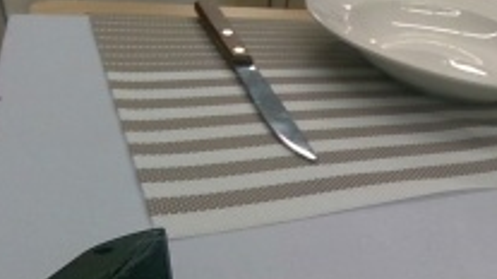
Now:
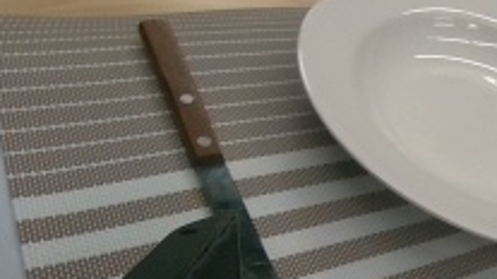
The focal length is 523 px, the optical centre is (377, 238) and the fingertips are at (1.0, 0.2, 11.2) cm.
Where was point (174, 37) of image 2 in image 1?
[220, 8]
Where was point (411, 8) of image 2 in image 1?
out of view
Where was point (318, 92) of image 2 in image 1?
[323, 18]
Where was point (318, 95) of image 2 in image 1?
[323, 19]
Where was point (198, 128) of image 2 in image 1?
[234, 44]
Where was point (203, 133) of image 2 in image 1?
[238, 46]
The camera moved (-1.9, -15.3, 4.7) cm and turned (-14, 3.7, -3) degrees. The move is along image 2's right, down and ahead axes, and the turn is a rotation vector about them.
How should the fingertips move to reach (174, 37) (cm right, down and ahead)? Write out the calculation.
In image 1: (220, 8)
Lens distortion: small
Without the rotation = (220, 8) rotated by (14, -3.7, 3) degrees = (172, -186)
Parallax in y = -186 - 37 = -223 px
Pixels from centre = -186 - 238 = -424 px
Depth = (focal length * move down - pixels from centre * move ahead) / parallax = (523 * (-15.3) - (-424) * 4.7) / (-223) = (-8001.9 - (-1992.8)) / (-223) = -6009.1 / (-223) = 26.9 cm
Right of the camera: about -10.6 cm
Down from the camera: about -10.5 cm
Offset = (right, down, depth) - fingertips = (-10.6, -10.5, 26.9) - (1.0, 0.2, 11.2) = (-11.6, -10.7, 15.7) cm
Would closing now pinch that exact spot? no
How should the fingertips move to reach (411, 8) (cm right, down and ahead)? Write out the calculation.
In image 1: out of view, so can't triangulate
Estimated depth: about 31.1 cm
Right of the camera = (x - centre x) * depth / focal length = (411 - 377) * 31.1 / 523 = 2.0 cm
Down from the camera = (y - centre y) * depth / focal length = (8 - 238) * 31.1 / 523 = -13.7 cm
Offset = (right, down, depth) - fingertips = (2.0, -13.7, 31.1) - (1.0, 0.2, 11.2) = (1.0, -13.9, 19.9) cm
Would closing now pinch that exact spot? no
